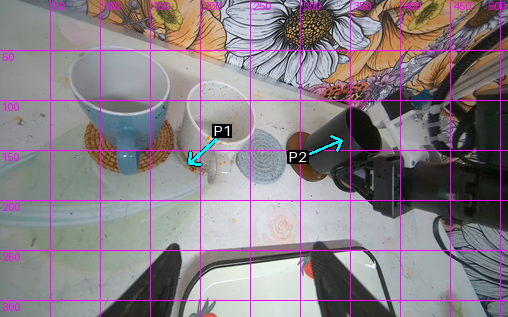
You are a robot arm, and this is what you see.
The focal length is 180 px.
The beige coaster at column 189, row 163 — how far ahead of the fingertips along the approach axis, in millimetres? 177
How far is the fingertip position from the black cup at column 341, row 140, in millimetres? 258
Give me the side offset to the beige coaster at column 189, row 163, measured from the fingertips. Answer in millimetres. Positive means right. -86
